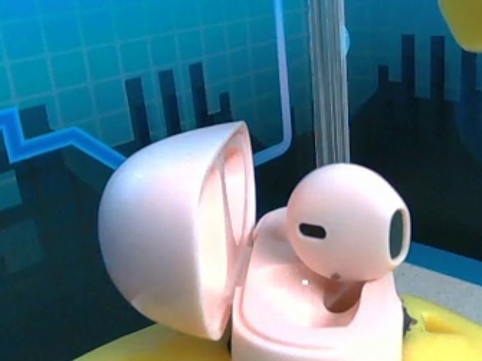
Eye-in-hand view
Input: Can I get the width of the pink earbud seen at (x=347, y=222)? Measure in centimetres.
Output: 1.6 centimetres
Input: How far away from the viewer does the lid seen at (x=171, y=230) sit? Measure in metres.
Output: 0.058 metres
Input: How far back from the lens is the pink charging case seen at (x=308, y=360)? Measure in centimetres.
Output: 5.6 centimetres
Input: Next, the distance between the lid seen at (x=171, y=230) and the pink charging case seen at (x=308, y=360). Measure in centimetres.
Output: 1.9 centimetres
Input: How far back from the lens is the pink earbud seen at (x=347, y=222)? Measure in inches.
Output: 2.7 inches
